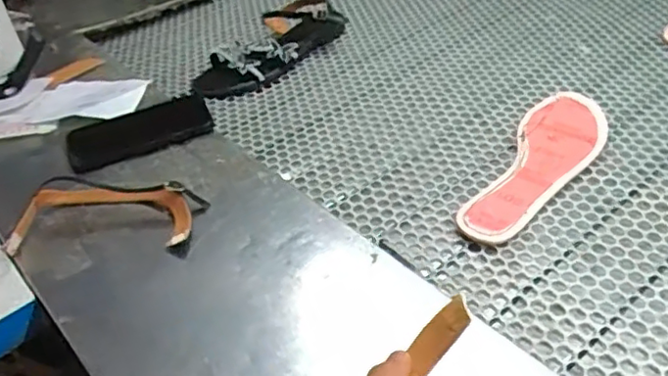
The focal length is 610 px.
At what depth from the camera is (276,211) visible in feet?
1.874

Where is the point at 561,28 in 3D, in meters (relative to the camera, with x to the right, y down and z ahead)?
(0.316, -0.221, 0.839)

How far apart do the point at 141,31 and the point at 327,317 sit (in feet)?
2.250

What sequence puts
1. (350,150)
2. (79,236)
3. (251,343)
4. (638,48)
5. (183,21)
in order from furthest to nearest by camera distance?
(183,21)
(638,48)
(350,150)
(79,236)
(251,343)

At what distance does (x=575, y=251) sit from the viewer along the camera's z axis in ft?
1.768

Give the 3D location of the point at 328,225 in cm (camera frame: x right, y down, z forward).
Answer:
(-0.5, 3.5, 55.4)

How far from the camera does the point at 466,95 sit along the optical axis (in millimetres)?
743

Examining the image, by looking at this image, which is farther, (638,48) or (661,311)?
(638,48)

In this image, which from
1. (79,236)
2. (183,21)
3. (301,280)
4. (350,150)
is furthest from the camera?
(183,21)

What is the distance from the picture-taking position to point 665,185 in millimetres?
585

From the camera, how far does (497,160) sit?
0.643 meters

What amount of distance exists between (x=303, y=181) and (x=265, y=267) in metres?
0.147

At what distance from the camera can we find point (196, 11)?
102.7 cm

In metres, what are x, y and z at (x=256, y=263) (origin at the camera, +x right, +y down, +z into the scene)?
(-0.067, 0.066, 0.523)

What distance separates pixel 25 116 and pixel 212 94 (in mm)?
223

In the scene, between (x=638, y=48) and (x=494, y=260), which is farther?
(x=638, y=48)

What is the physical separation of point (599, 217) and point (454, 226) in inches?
5.31

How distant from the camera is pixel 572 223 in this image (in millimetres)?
563

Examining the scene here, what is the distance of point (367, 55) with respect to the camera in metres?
0.846

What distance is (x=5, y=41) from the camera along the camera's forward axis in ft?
2.711

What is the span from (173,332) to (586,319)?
32.6 centimetres

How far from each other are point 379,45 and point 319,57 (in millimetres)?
88
